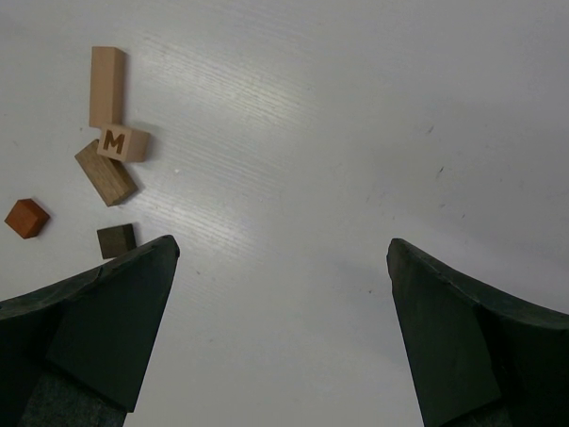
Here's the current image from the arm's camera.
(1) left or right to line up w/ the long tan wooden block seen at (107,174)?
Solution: left
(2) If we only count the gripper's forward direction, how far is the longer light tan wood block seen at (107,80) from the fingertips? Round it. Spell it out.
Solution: nine inches
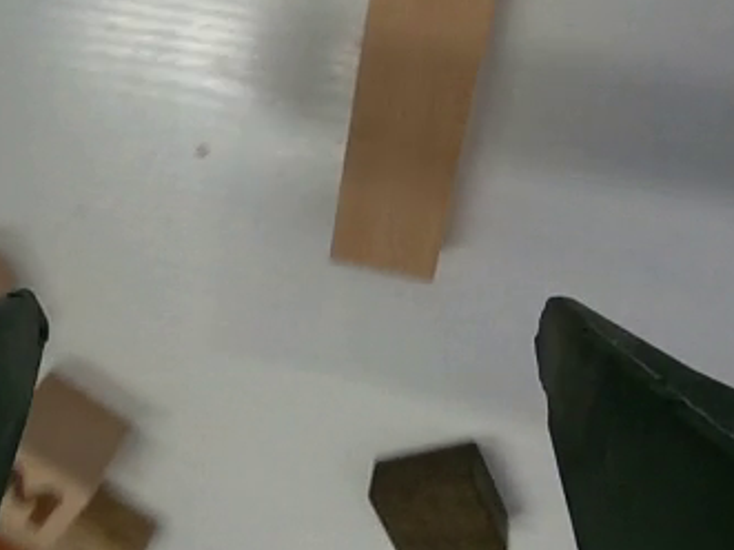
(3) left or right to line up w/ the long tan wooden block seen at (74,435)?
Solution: left
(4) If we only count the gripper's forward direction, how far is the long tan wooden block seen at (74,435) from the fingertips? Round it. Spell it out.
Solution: one inch
